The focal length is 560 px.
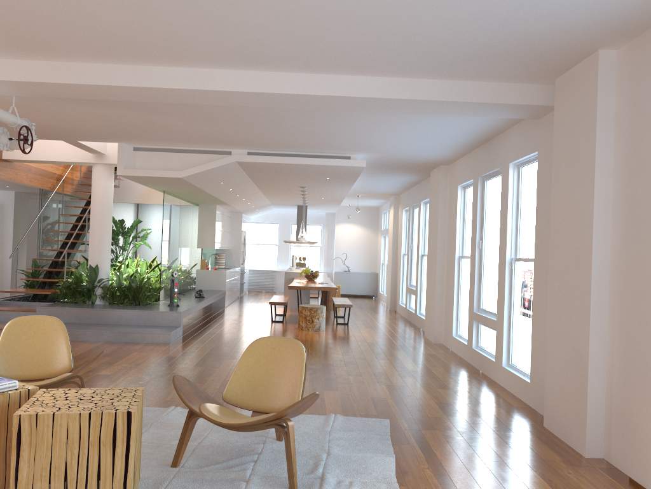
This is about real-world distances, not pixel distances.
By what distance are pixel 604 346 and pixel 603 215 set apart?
2.94 ft

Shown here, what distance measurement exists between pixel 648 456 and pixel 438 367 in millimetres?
3470

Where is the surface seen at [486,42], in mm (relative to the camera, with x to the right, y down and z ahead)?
(1094, -1371, 3842)

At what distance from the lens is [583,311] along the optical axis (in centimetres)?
396

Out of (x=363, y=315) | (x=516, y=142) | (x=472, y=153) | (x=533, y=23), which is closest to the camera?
(x=533, y=23)

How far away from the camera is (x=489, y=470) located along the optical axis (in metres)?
3.56

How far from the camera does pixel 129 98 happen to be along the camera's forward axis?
16.4 ft

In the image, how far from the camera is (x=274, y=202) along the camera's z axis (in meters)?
14.4

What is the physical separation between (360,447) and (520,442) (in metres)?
1.22

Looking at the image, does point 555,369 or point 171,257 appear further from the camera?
point 171,257

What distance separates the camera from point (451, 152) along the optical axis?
24.5 ft

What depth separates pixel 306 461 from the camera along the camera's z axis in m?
3.58

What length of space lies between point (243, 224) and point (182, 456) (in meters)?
12.2

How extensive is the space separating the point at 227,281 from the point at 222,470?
955cm

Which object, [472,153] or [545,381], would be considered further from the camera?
[472,153]

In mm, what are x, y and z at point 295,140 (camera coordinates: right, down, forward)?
(-378, -1301, 7059)

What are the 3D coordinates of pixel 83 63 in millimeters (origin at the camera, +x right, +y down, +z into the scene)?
(-1977, -1473, 4609)

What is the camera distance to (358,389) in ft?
18.1

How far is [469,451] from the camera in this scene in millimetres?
3896

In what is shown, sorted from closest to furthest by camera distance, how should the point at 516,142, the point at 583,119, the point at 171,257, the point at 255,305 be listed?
the point at 583,119
the point at 516,142
the point at 171,257
the point at 255,305

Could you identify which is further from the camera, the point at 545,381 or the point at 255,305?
the point at 255,305

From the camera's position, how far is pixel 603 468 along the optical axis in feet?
12.0

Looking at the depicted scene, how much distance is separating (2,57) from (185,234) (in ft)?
22.8
